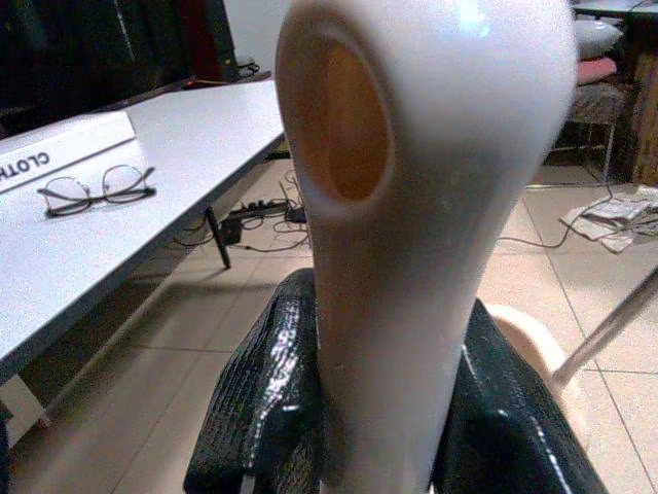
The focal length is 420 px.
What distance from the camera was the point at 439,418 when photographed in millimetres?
62

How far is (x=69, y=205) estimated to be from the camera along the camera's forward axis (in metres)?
0.532

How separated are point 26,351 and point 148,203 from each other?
0.753 feet

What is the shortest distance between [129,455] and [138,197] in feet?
2.249

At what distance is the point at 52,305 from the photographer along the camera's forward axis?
13.61 inches

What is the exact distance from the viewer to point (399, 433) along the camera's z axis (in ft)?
0.199

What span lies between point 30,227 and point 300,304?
55.2 cm

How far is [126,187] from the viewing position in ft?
1.823

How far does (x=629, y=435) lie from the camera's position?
0.821m

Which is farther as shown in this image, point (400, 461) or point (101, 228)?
point (101, 228)

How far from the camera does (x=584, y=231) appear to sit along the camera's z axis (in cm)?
137.8

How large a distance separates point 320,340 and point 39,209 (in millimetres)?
613

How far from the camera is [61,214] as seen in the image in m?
0.513

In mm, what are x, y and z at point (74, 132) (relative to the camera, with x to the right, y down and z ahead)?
(-447, -200, 724)

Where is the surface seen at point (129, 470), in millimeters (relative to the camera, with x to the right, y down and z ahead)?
(-431, 472, 886)

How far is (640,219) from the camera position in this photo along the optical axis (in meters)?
1.303

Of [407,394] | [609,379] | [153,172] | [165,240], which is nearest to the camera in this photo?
[407,394]

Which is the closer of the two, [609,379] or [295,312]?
[295,312]

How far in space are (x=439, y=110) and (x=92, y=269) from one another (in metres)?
0.417

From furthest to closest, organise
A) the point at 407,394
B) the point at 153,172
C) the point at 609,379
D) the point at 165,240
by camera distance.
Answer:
the point at 609,379 → the point at 153,172 → the point at 165,240 → the point at 407,394

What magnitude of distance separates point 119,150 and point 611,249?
136.4cm

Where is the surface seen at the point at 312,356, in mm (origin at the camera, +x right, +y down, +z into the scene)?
(-3, 16, 62)

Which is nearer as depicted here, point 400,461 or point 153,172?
point 400,461
